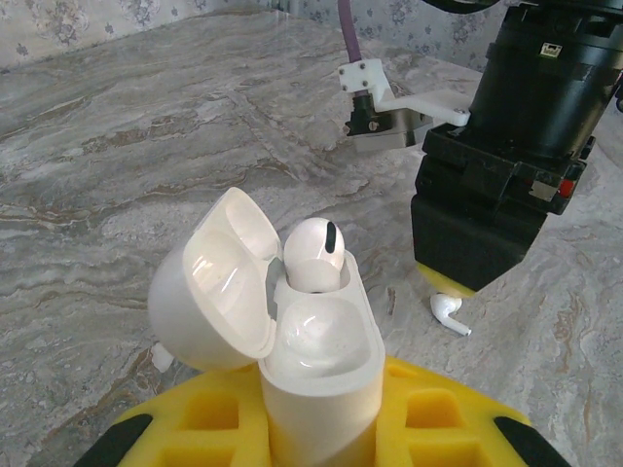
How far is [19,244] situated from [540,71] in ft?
1.08

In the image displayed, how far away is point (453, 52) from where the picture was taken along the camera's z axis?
647 mm

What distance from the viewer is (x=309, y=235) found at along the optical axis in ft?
0.25

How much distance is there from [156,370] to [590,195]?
1.374ft

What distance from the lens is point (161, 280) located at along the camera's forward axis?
60 mm

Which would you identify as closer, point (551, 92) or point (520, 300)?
point (551, 92)

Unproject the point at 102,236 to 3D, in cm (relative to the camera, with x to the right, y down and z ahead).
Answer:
(-15.4, 0.2, 28.3)

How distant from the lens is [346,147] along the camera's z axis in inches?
15.60

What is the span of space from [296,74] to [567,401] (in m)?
0.45

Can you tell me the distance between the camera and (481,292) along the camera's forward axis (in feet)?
0.92

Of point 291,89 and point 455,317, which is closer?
point 455,317

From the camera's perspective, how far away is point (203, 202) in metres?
0.32

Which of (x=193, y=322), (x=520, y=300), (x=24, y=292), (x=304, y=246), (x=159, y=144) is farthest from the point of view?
(x=159, y=144)

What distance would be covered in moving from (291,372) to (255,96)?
1.443ft

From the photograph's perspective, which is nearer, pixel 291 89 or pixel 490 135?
pixel 490 135

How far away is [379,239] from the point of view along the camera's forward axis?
0.31 meters

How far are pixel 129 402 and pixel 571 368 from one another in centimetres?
26.8

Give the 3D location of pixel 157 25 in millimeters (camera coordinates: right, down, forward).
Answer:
(-234, -320, 582)

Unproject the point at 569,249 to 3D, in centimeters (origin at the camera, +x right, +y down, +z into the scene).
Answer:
(22.0, 1.3, 31.9)

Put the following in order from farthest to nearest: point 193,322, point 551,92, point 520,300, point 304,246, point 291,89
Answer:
point 291,89 > point 520,300 > point 551,92 > point 304,246 > point 193,322

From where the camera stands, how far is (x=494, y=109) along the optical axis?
16.1cm

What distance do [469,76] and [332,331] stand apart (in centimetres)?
59.2

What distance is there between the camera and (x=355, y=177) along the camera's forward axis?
1.189 ft
